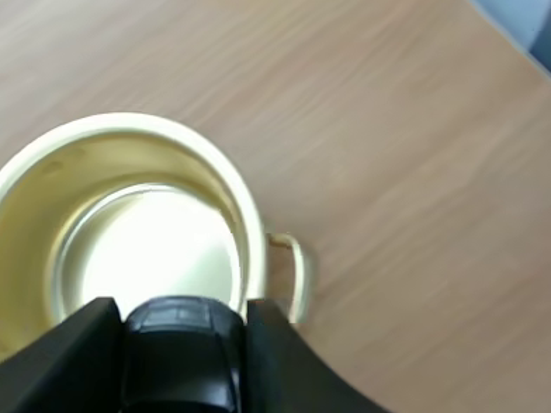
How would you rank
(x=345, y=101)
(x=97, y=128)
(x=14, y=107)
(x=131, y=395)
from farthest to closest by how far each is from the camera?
(x=14, y=107) → (x=345, y=101) → (x=97, y=128) → (x=131, y=395)

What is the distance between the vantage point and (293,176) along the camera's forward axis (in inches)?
13.70

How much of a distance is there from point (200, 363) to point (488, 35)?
32.9cm

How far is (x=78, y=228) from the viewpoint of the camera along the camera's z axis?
0.35m

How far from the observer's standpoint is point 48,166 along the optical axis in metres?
0.30

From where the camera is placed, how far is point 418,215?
334 mm

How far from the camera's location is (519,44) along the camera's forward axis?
363 mm

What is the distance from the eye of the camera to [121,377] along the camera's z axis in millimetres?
109

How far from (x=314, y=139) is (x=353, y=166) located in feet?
0.10

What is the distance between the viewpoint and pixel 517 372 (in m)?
0.31

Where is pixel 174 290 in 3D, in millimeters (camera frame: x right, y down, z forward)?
(-62, 51, 335)

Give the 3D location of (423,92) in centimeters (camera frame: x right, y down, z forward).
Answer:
(9.5, -7.4, 35.3)

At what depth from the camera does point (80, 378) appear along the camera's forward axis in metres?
0.09

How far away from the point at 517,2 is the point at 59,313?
1.150ft

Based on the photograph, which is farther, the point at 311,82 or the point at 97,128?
the point at 311,82

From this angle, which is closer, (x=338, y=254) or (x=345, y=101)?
(x=338, y=254)

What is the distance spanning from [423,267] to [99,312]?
0.25 m
